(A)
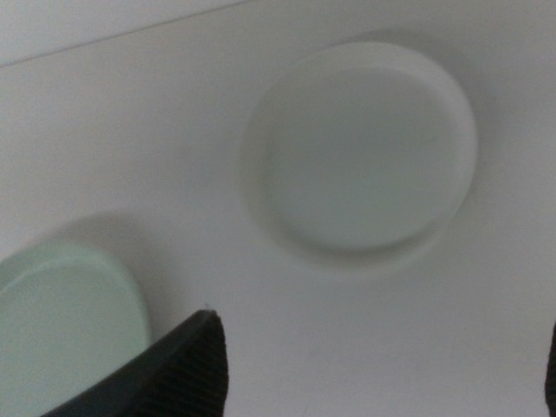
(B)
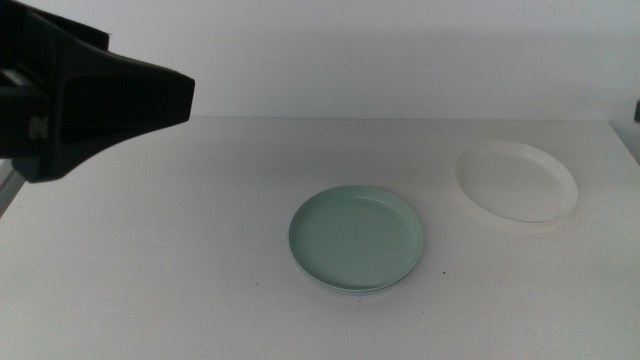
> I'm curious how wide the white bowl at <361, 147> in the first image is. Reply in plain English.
Measured across, the white bowl at <361, 147> in the first image comes to 0.179 m.
